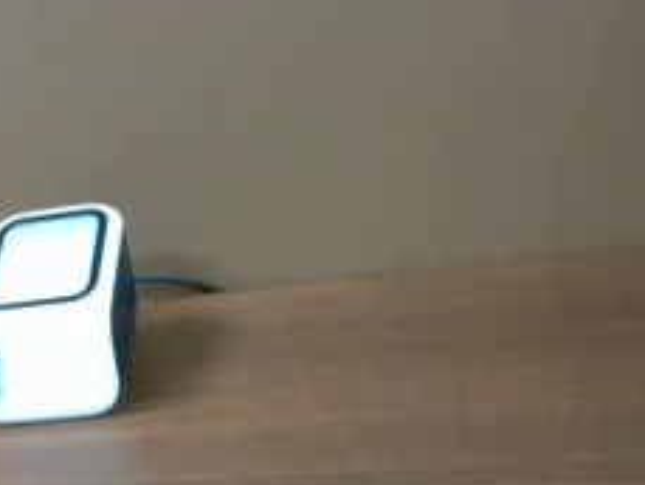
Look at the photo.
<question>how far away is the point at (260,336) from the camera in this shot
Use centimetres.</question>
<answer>About 56.9 cm.</answer>
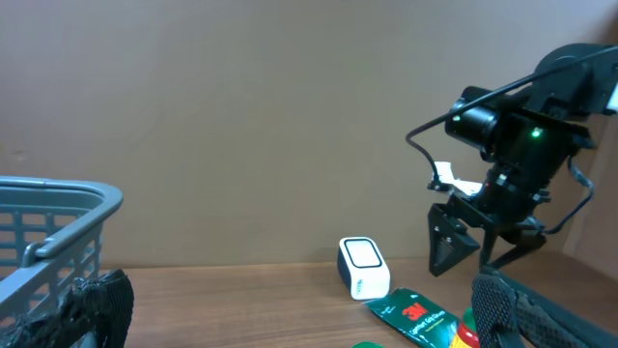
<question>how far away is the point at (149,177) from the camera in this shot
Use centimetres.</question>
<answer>About 63.9 cm.</answer>
